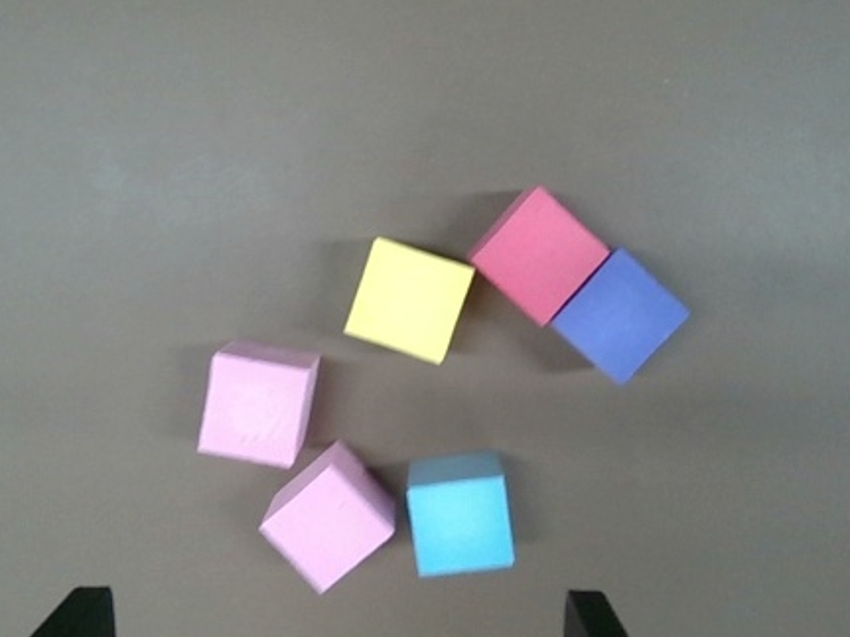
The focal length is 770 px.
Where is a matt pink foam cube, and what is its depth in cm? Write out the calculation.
Position in the image: (259, 391)
Edge pixels: (207, 394), (309, 412)
Apparent size = √((309 − 207)² + (412 − 394)²) = 104 px
Actual size ≈ 6.4 cm
Depth = focal length × actual size ÷ apparent size = 770 × 6.4 ÷ 104 = 47.4 cm
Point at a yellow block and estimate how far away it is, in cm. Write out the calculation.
Position in the image: (409, 298)
Edge pixels: (359, 283), (458, 316)
Apparent size = √((458 − 359)² + (316 − 283)²) = 104 px
Actual size ≈ 6.3 cm
Depth = focal length × actual size ÷ apparent size = 770 × 6.3 ÷ 104 = 46.6 cm
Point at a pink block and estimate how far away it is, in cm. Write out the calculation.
Position in the image: (535, 253)
Edge pixels: (500, 219), (578, 289)
Apparent size = √((578 − 500)² + (289 − 219)²) = 105 px
Actual size ≈ 6.3 cm
Depth = focal length × actual size ÷ apparent size = 770 × 6.3 ÷ 105 = 46.2 cm
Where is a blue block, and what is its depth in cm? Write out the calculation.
Position in the image: (624, 316)
Edge pixels: (583, 356), (655, 280)
Apparent size = √((655 − 583)² + (356 − 280)²) = 105 px
Actual size ≈ 6.2 cm
Depth = focal length × actual size ÷ apparent size = 770 × 6.2 ÷ 105 = 45.5 cm
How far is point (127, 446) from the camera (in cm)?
54.4
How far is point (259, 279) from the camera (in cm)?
52.3
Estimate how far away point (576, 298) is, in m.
0.461
